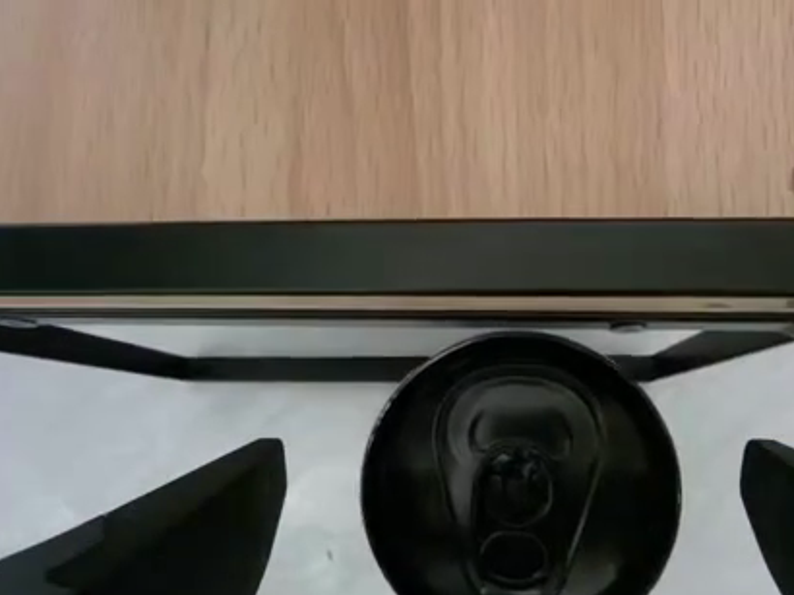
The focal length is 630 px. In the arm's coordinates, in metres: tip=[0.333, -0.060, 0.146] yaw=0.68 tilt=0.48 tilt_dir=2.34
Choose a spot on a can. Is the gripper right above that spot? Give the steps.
Can: pixel (519, 489)
Spot straight below the gripper: (509, 464)
Error right in the picture ≈ 0.002 m
Error up in the picture ≈ -0.004 m
Picture right, in the arm's axes = (cos(yaw), sin(yaw)) = (cos(0.68), sin(0.68)) = (0.778, 0.629)
Picture up, in the arm's axes = (-sin(yaw), cos(yaw)) = (-0.629, 0.778)
Move = error right × picture right + error up × picture up = 0.002 × (0.778, 0.629) + (-0.004) × (-0.629, 0.778) = (0.004, -0.002) m
Goal = tip + move = (0.333, -0.060) + (0.004, -0.002) = (0.337, -0.062) m
Length of the move = √(0.004² + (-0.002)²) = 0.004 m
Lined up (within 0.02 m)? 0.004 < 0.02, so yes
